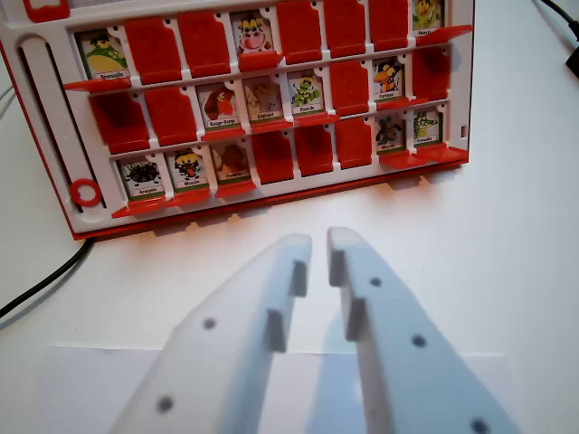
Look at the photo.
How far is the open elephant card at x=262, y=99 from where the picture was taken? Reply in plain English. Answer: The open elephant card at x=262, y=99 sits 22.3 cm from the camera.
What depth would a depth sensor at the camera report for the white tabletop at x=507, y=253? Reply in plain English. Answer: Measured from the camera, the white tabletop at x=507, y=253 is 23.5 cm away.
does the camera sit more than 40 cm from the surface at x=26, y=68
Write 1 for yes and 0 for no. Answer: 0
